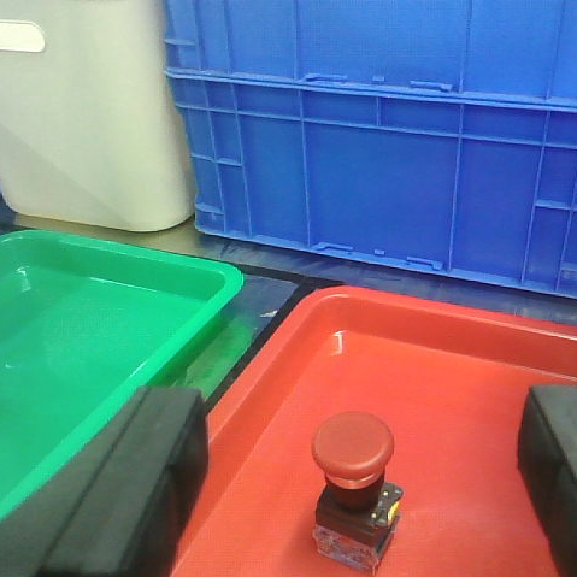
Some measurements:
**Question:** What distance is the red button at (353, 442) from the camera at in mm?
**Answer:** 273

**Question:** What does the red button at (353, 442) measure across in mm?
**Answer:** 36

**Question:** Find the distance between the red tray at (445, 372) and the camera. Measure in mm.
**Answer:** 426

